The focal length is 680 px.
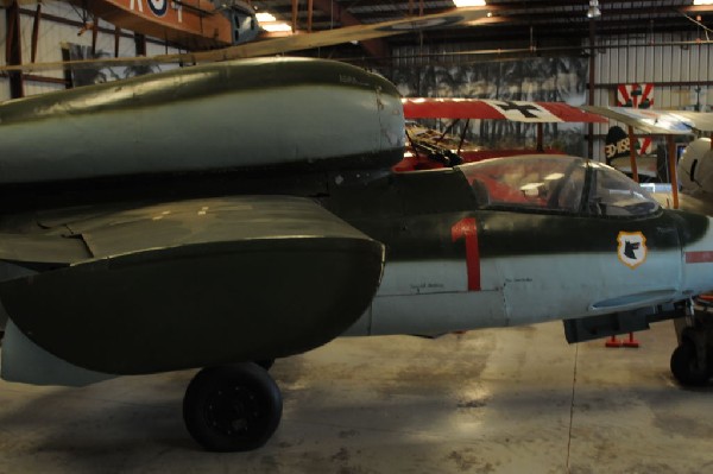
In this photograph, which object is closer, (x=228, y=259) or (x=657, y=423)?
(x=228, y=259)

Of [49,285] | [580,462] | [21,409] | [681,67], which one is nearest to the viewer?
[49,285]

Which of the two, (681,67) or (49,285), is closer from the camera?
(49,285)

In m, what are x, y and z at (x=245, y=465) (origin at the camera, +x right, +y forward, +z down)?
(-0.68, 4.18, 1.40)

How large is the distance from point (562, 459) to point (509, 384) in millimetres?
1521

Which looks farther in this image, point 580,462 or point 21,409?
point 21,409

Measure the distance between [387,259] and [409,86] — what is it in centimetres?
2018

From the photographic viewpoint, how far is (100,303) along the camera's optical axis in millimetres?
2598

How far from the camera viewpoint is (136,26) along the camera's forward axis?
8.44m

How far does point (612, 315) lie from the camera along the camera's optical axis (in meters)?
5.18

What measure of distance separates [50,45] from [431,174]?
14.5m

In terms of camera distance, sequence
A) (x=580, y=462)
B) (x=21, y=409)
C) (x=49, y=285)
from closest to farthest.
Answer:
(x=49, y=285) < (x=580, y=462) < (x=21, y=409)

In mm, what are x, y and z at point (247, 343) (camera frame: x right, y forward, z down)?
(-438, 2736, 431)

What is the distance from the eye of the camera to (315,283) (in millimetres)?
2654

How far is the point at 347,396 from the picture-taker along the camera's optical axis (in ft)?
17.8

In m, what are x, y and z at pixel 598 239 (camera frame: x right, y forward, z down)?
(1.69, 4.76, 0.02)

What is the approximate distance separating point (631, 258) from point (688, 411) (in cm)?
125

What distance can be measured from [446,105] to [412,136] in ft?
6.42

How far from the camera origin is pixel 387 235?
15.1 ft

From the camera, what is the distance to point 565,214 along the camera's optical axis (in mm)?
4801

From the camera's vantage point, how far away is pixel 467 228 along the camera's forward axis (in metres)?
4.65

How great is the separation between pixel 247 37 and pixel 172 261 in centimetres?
742

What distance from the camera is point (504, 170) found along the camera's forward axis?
500 centimetres
